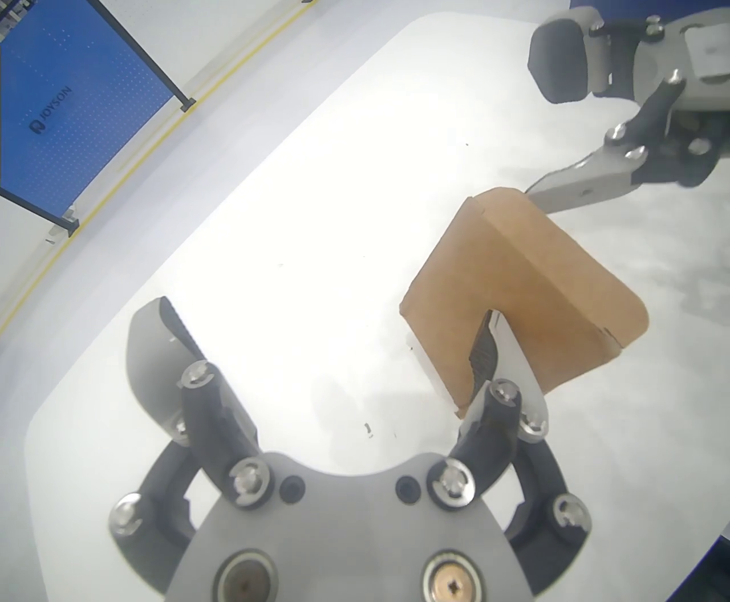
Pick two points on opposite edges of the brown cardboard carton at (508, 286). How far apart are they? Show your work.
True span ≈ 8.7 cm
Opposite edges: (461, 206), (564, 381)
Apparent span = sqrt((564 - 461)^2 + (381 - 206)^2) = 203 px
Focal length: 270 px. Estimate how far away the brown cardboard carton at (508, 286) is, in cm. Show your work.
Distance = focal length * true span / apparent span = 270 * 8.7 / 203 = 11.6 cm
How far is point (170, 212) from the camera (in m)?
1.763
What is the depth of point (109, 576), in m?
0.255
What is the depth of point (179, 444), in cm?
8.0
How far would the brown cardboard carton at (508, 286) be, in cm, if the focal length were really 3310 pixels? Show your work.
Distance = focal length * true span / apparent span = 3310 * 8.7 / 203 = 141.9 cm
